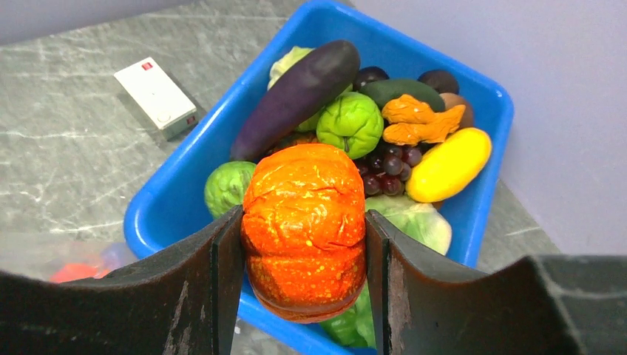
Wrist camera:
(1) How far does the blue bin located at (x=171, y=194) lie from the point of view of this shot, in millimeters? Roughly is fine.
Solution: 302
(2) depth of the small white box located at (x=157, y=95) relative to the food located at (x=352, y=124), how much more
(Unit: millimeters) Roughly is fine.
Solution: 123
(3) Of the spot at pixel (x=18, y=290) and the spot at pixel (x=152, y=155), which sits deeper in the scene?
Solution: spot at pixel (x=152, y=155)
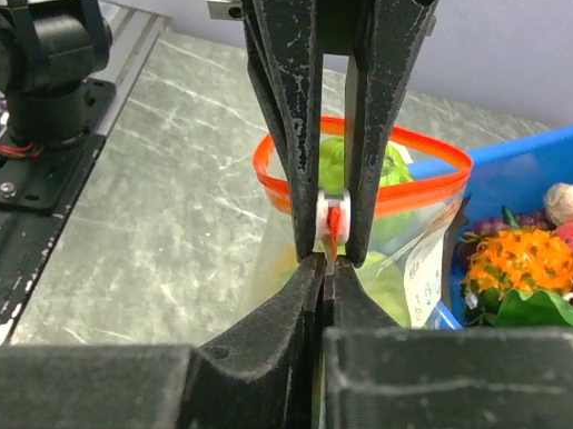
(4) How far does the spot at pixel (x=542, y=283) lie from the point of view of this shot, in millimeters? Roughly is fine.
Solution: 369
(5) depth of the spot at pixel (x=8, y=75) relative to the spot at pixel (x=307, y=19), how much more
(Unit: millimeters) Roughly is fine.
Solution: 281
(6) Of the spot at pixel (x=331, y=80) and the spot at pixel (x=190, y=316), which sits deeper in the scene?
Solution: spot at pixel (x=331, y=80)
